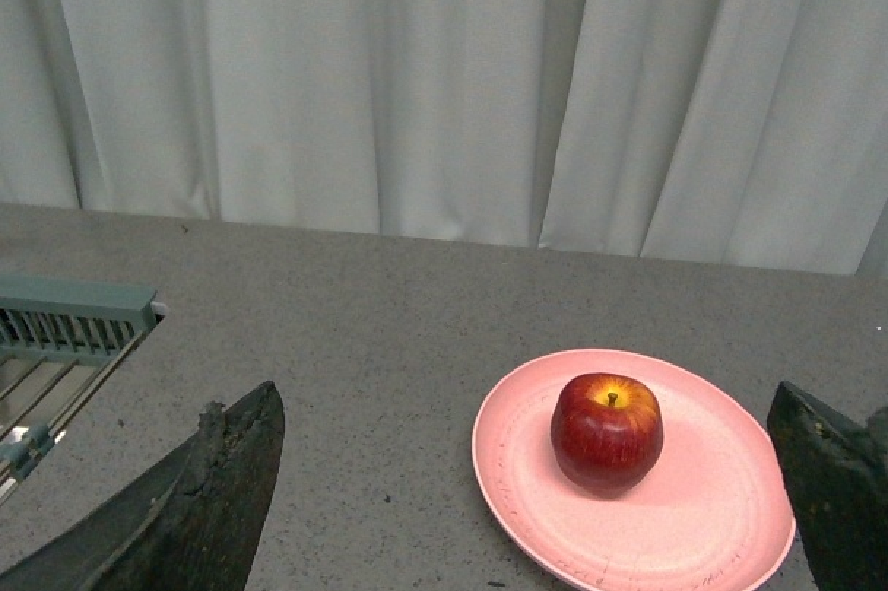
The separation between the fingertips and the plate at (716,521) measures 37 centimetres.
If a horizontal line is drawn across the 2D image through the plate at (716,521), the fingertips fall above it.
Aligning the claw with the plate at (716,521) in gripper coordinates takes 16 centimetres right and 27 centimetres down.
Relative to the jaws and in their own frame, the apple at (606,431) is 8 centimetres right, 20 centimetres down and 20 centimetres forward.
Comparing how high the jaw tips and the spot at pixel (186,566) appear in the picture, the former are higher.
